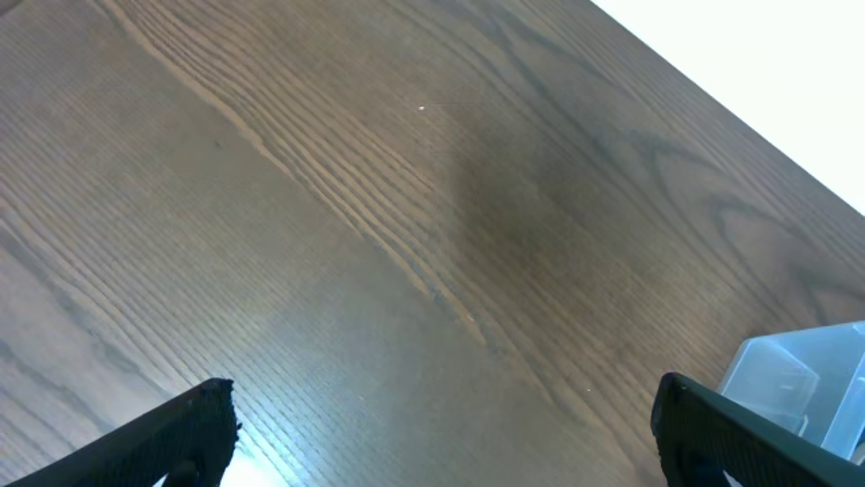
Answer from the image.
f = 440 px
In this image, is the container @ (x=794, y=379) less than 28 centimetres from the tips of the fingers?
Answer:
no
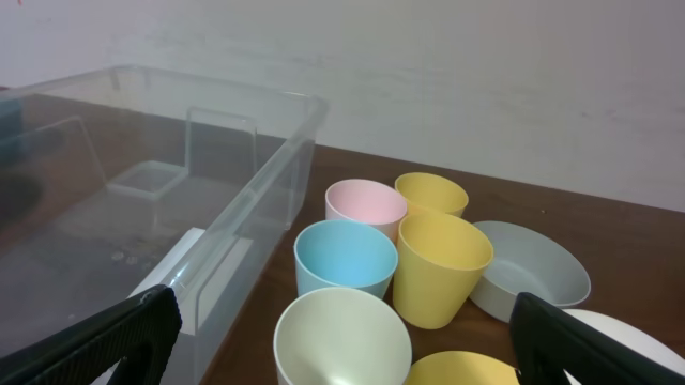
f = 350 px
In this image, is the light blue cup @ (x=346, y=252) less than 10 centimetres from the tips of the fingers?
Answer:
no
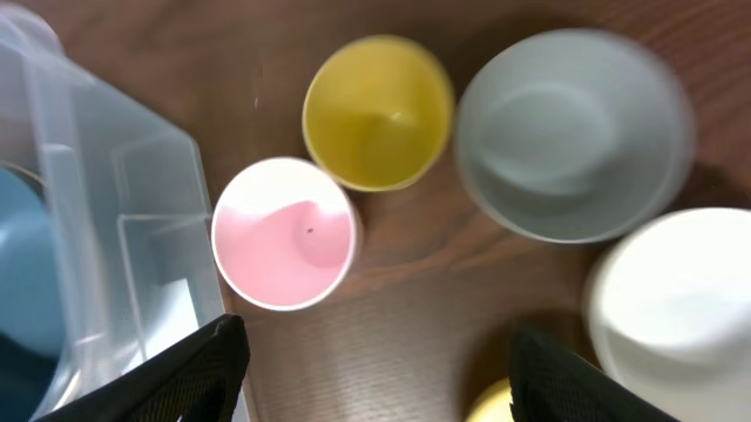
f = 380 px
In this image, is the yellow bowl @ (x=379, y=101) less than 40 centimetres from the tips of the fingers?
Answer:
yes
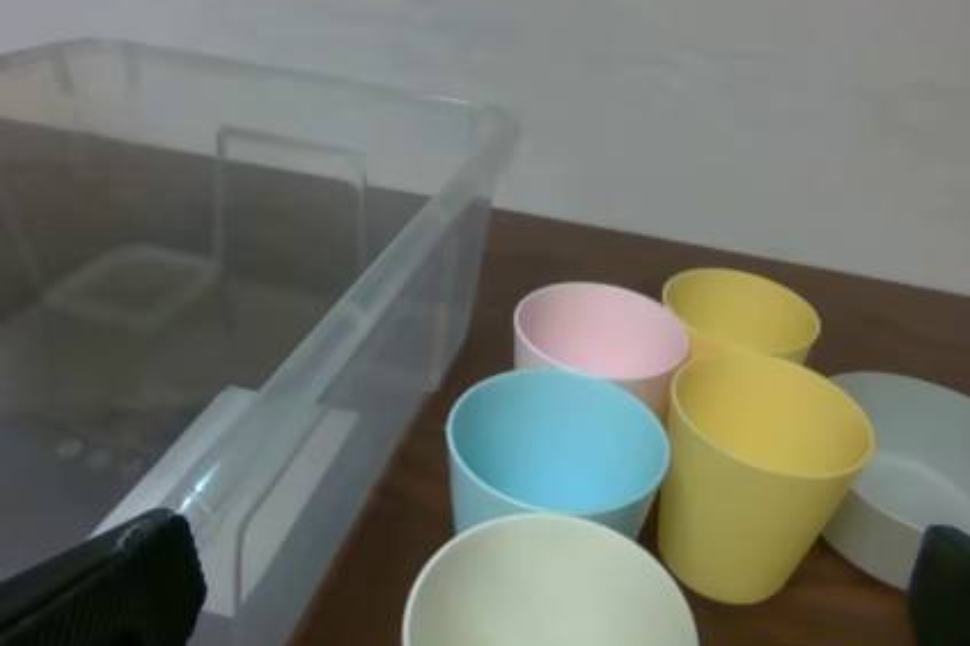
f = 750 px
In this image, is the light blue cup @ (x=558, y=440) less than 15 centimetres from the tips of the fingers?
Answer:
no
